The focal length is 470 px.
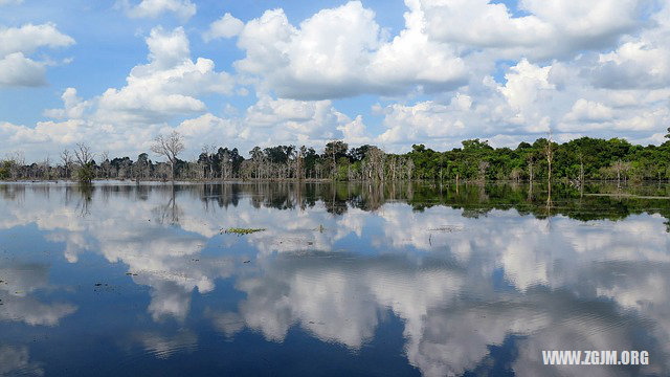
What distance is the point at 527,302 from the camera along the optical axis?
42.2 feet

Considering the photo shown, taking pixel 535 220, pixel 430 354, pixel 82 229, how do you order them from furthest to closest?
1. pixel 535 220
2. pixel 82 229
3. pixel 430 354

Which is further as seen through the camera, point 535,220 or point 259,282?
point 535,220

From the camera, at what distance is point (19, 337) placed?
10312 mm

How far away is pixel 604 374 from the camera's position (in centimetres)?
882

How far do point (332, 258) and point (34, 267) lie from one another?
1089 cm

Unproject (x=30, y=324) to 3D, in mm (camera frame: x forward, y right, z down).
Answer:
(11180, -7246, 3230)

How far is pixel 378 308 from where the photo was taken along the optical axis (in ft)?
40.4

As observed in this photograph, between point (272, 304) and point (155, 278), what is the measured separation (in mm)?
5039

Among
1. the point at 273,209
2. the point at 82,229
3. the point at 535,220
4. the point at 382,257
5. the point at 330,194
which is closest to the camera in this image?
the point at 382,257

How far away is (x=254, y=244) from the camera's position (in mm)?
21781

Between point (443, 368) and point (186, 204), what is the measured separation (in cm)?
3932

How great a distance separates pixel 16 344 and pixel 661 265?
20.5m

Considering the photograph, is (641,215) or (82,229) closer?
(82,229)

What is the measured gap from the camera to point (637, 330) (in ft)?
35.8

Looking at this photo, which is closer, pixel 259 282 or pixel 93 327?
pixel 93 327

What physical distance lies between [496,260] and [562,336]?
7860 mm

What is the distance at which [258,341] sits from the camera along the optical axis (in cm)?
1011

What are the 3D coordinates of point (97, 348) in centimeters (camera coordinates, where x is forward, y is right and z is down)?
(979, -495, 333)

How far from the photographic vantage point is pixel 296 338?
10.3 m

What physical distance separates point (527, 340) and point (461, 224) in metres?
19.2

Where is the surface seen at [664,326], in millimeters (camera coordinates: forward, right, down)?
(11203, 7862, 3287)

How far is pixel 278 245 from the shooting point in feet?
70.6
